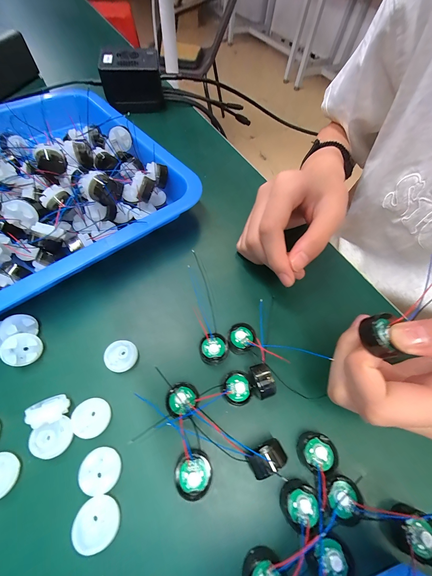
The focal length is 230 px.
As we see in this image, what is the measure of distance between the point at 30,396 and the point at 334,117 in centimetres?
44.4

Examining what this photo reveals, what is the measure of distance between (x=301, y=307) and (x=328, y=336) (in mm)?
30

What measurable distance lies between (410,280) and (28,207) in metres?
0.352

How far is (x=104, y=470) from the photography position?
128mm

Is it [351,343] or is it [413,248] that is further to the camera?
[413,248]

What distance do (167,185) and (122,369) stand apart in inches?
6.64

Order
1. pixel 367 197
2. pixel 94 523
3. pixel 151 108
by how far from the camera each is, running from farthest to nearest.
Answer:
pixel 151 108, pixel 367 197, pixel 94 523

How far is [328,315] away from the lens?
0.587 ft

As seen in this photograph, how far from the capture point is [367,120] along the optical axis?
24.6cm

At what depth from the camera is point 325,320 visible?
17.8 cm

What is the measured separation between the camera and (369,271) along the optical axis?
0.907 ft

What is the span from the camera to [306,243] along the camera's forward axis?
164 millimetres

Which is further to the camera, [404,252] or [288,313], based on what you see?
[404,252]

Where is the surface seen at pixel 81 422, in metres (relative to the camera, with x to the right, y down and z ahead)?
(-0.081, 0.081, 0.137)

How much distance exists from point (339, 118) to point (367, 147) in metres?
0.059

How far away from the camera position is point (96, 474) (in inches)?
4.96

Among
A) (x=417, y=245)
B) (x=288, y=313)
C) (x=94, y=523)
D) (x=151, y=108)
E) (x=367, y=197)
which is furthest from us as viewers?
(x=151, y=108)

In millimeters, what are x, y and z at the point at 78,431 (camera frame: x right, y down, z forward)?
(-81, 84, 134)

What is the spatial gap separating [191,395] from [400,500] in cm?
13.5

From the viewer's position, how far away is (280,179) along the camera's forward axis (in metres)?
0.165

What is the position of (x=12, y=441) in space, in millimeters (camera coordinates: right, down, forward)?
(-120, 91, 134)

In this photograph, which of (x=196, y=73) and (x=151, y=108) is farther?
(x=196, y=73)

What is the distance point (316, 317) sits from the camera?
0.181 metres
